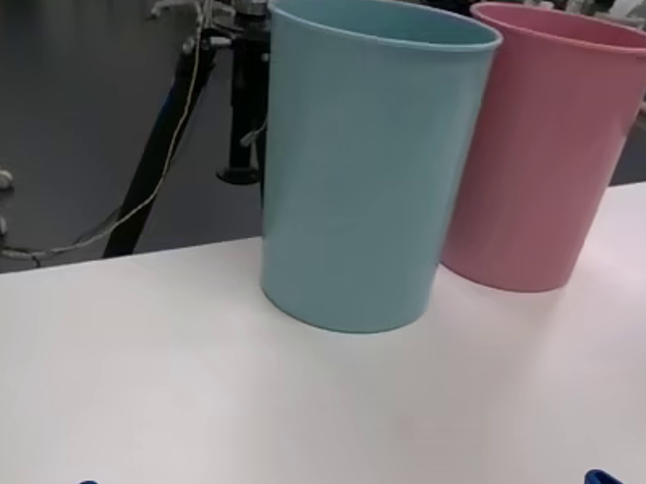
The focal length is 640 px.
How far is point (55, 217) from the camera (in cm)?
228.5
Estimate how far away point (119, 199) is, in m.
2.47
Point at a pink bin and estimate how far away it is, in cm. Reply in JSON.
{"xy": [554, 115], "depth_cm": 49.5}
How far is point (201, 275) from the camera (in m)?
0.55
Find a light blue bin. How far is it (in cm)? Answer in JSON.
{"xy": [368, 135], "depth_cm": 40.8}
